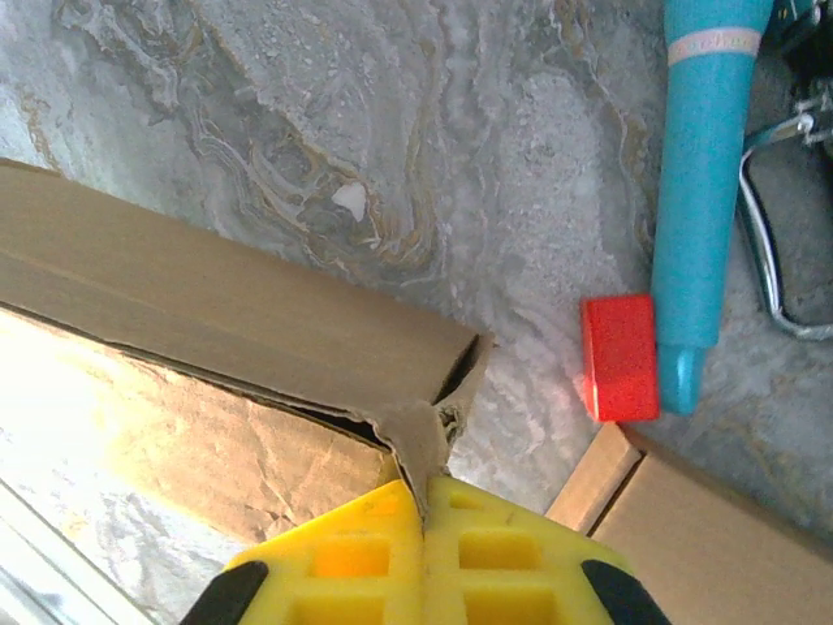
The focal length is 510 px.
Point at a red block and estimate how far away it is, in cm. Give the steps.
Pixel: (618, 357)
Edge pixels: (616, 296), (621, 420)
Span in the image = √((621 - 616)² + (420 - 296)²) = 124 px
Physical span ≈ 6.0 cm
Depth = focal length × physical span / span in the image = 510 × 6.0 / 124 = 24.7 cm
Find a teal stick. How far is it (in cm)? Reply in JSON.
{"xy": [695, 197], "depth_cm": 23.0}
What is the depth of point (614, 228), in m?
0.27
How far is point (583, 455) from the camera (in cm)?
27.2
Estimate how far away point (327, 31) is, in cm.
28.4
